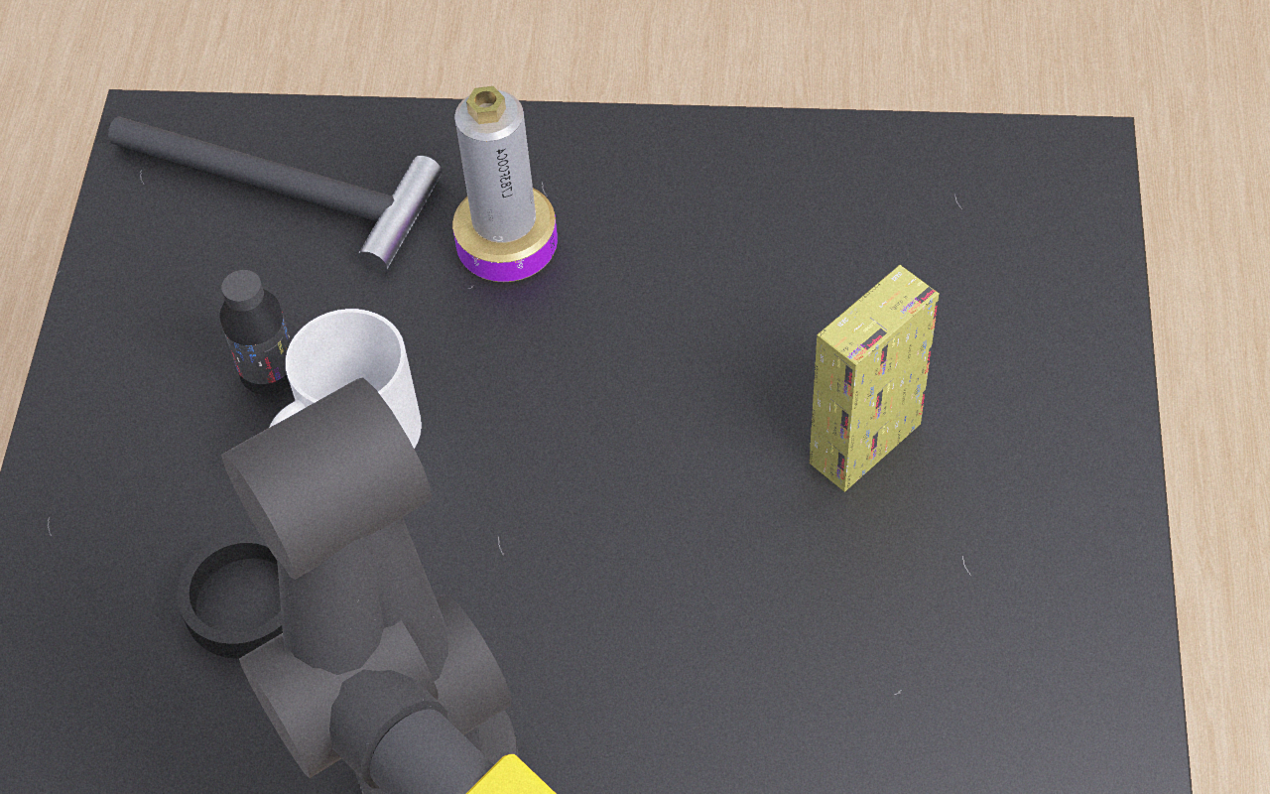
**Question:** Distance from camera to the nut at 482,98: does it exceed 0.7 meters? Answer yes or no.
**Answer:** Yes.

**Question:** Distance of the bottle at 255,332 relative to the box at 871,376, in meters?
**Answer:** 0.48 meters.

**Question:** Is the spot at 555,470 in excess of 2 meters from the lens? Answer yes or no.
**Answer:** No.

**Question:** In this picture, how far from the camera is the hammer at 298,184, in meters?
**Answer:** 1.75 meters.

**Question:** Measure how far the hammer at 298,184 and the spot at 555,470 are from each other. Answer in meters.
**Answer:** 0.36 meters.

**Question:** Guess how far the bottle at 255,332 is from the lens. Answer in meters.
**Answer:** 1.59 meters.

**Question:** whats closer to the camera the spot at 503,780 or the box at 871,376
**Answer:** The spot at 503,780.

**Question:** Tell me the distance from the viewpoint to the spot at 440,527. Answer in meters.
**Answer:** 1.58 meters.

